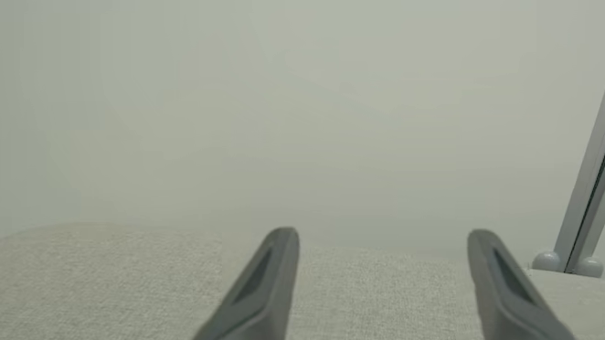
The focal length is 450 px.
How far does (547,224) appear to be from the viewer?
24.93 inches

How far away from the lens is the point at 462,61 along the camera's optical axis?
593mm

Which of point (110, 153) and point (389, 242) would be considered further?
point (110, 153)

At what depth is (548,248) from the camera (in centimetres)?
64.4

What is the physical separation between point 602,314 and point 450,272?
0.129 meters

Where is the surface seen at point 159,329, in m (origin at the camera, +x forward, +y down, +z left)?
(0.304, 0.104, 0.091)

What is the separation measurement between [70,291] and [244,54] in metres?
0.414

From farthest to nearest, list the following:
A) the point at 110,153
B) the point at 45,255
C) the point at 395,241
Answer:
the point at 110,153 > the point at 395,241 > the point at 45,255

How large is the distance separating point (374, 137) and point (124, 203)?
436 mm

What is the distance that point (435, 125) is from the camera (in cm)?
63.1

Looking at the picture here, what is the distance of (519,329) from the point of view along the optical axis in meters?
0.068

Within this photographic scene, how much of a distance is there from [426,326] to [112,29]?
2.030ft

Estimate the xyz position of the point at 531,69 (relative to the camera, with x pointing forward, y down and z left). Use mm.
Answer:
(571, -138, -307)

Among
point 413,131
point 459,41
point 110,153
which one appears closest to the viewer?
point 459,41

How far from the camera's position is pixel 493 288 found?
0.256ft

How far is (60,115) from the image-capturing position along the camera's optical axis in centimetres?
78.1

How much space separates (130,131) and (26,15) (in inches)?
8.14

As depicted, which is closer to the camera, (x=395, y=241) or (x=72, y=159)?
(x=395, y=241)

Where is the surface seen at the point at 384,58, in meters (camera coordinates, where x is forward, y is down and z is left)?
(0.621, -0.153, -0.113)

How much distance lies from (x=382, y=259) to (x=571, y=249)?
429mm

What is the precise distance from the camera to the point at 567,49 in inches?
21.70

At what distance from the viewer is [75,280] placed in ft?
1.197

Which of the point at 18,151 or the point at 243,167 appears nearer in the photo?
the point at 243,167
